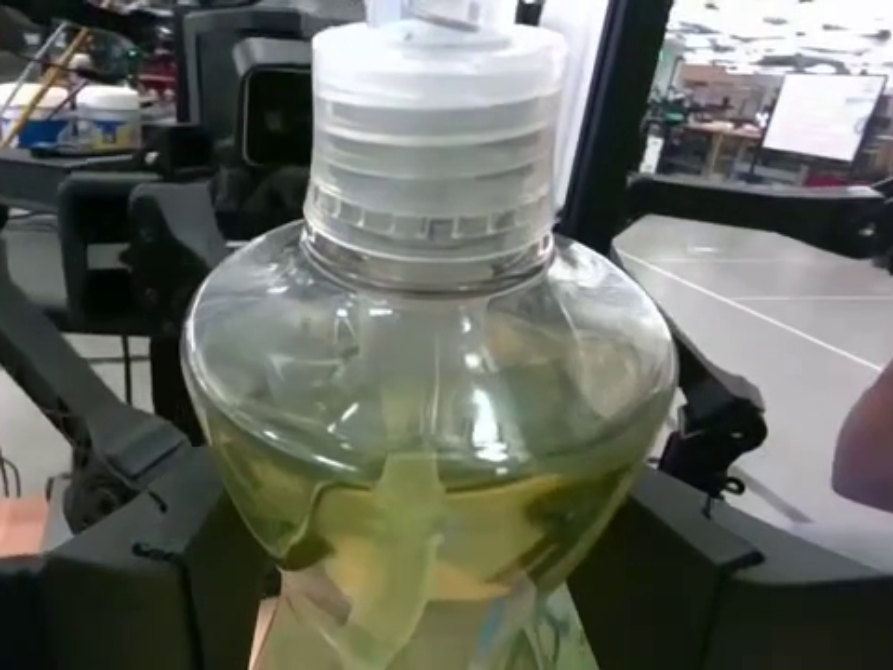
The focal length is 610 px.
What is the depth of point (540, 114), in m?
0.061
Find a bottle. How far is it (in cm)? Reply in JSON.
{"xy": [432, 365], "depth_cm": 6.5}
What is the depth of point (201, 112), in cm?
64.0
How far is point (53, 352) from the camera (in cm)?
46.2
